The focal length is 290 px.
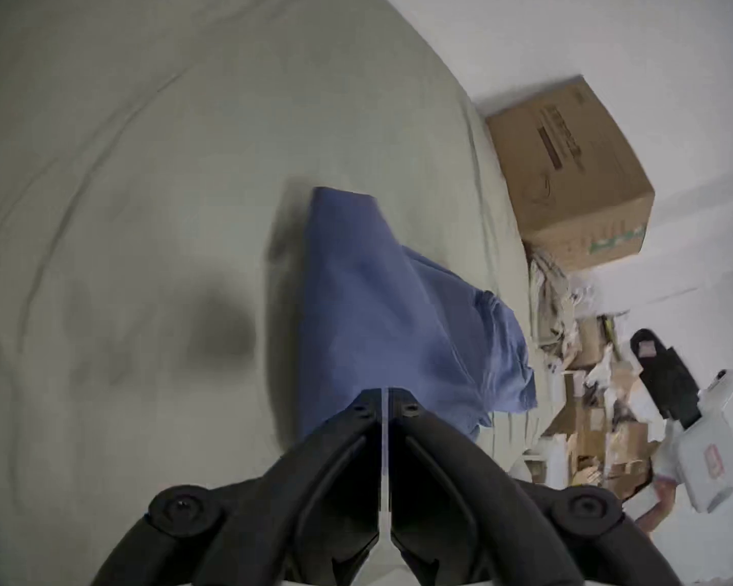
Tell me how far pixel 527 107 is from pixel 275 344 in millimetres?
1307

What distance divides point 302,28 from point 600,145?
39.50 inches

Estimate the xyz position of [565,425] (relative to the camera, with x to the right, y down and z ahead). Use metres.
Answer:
(0.898, 0.633, 1.041)

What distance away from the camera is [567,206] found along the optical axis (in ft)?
2.482

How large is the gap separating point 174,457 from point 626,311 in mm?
3730

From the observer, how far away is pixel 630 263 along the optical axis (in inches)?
63.28

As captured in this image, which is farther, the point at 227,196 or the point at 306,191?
the point at 306,191

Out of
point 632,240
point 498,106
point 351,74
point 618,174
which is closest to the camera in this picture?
point 351,74

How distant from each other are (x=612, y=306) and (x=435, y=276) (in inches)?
123.65

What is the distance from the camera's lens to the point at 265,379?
0.151 meters

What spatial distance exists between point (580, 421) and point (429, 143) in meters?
1.525

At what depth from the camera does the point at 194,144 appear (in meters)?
0.138

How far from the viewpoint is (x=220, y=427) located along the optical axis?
126 mm

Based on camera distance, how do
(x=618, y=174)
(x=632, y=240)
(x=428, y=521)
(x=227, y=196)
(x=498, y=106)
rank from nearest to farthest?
(x=428, y=521) < (x=227, y=196) < (x=618, y=174) < (x=632, y=240) < (x=498, y=106)

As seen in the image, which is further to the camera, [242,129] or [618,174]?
[618,174]

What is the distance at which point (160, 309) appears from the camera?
0.380 ft

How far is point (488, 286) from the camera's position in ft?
1.448

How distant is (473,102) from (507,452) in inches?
46.84

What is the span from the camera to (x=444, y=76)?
0.698 metres

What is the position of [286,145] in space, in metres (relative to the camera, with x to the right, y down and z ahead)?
(-0.061, -0.108, 0.192)

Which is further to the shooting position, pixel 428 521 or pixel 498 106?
pixel 498 106

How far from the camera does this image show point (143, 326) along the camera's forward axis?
4.27 inches

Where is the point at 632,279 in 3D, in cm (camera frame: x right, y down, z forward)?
(230.5, -7.0, 180.1)
